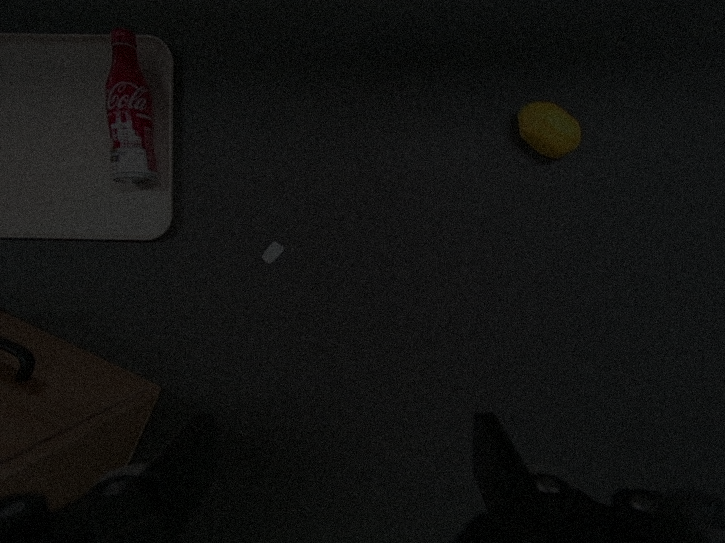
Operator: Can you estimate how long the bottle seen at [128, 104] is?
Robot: 19.0 cm.
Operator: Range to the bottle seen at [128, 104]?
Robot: 53.2 cm.
